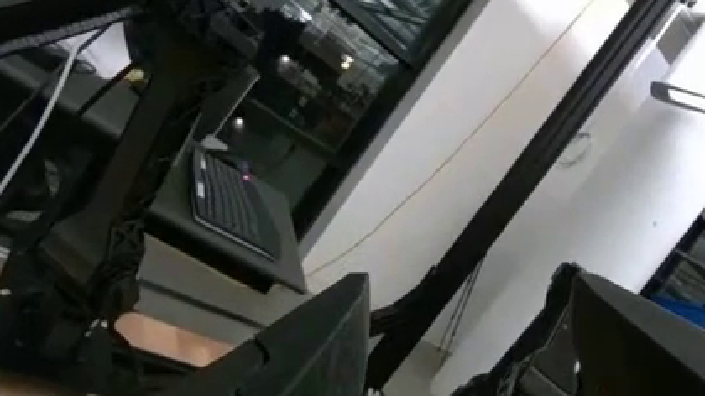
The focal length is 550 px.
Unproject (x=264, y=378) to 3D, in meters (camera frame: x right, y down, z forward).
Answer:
(-0.010, 0.020, 0.063)

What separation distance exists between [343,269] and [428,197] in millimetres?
664

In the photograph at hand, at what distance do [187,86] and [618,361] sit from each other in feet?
1.51

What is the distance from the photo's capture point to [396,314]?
70.5 centimetres

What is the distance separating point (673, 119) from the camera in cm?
283.7

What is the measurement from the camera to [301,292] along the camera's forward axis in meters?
1.05

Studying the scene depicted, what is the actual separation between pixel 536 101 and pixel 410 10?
3.154 feet

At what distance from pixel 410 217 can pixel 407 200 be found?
107mm

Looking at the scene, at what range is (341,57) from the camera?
132.86 inches

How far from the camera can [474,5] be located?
10.545 feet

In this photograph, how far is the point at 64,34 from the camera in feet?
1.19

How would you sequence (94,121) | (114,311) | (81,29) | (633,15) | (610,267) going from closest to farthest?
1. (81,29)
2. (114,311)
3. (633,15)
4. (94,121)
5. (610,267)

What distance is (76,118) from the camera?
0.88m

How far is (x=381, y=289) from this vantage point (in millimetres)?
3341

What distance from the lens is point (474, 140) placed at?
10.464 ft

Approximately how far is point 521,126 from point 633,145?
64.9 cm

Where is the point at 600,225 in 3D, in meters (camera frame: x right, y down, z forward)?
(1.385, 0.155, 2.904)

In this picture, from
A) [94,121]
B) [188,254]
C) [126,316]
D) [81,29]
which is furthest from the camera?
[188,254]

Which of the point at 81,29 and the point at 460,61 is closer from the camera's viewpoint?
the point at 81,29

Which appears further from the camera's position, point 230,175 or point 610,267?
point 610,267

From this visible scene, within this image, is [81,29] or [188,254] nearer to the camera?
[81,29]

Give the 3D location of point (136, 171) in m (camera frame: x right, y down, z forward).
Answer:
(-0.192, -0.024, 0.512)

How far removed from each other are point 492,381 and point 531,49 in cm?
270.1
